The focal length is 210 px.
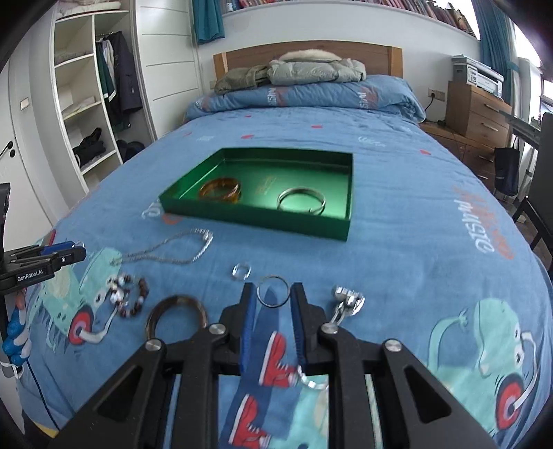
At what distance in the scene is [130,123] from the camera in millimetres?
1236

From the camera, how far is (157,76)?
1099mm

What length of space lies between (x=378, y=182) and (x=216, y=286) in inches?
12.87

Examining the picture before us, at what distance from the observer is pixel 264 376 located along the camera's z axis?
147 mm

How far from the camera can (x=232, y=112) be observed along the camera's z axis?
1115mm

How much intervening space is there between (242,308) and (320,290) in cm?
12.9

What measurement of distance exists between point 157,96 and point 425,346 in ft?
6.038

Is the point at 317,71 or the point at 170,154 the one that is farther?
the point at 317,71

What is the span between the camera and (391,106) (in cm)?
94.8

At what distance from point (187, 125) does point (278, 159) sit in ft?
3.002

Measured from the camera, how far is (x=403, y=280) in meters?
0.195

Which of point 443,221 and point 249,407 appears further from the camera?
point 443,221

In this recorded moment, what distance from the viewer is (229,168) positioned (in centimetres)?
44.3

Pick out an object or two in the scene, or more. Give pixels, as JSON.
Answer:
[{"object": "dark brown mottled bangle", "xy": [176, 313]}, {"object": "brown-and-white beaded bracelet", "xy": [125, 295]}, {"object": "looped silver chain necklace", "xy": [172, 250]}, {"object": "plain thin silver ring", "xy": [272, 290]}, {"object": "amber translucent bangle", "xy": [220, 188]}, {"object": "small clear-stone ring", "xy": [242, 271]}]

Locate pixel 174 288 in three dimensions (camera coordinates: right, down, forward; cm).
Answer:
(-11.6, 6.5, 22.1)

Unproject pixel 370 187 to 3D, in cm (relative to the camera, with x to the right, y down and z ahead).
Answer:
(17.0, -8.0, 34.1)

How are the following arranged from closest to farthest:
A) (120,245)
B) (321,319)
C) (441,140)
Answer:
(321,319) → (120,245) → (441,140)

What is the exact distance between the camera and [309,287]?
0.674 ft
